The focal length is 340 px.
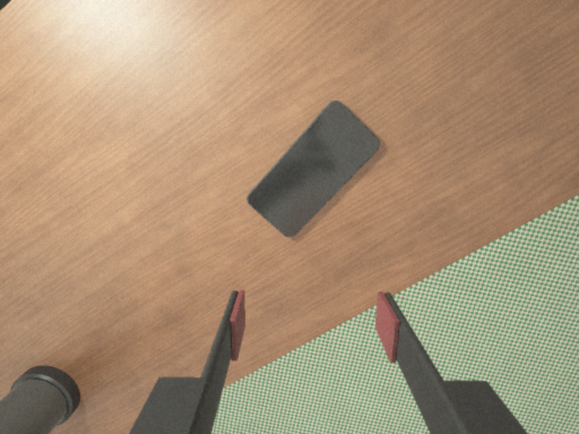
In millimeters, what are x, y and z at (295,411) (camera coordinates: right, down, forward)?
(23, 713, 1253)

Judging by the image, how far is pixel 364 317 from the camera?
44.73 inches

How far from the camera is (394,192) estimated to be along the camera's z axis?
39.3 centimetres

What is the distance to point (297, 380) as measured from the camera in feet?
3.991

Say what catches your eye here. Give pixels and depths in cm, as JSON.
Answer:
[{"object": "phone", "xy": [313, 168], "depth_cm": 38.3}]

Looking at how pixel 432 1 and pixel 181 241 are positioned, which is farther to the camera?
pixel 181 241

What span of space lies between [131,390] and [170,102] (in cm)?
40.1

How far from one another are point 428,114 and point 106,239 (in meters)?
0.407

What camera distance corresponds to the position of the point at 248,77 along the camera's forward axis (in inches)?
14.57

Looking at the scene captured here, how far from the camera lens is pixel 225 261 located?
1.404ft

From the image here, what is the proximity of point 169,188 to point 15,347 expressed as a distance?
1.092 ft

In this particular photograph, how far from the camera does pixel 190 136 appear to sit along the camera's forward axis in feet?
1.279

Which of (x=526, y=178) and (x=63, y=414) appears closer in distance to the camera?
(x=526, y=178)

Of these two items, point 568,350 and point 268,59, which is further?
point 568,350

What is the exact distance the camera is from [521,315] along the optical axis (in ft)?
3.618

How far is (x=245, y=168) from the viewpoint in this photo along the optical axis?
1.300 ft

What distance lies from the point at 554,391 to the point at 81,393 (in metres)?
1.420

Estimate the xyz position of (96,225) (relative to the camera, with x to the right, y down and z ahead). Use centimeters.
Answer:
(-23.9, 1.1, 42.5)
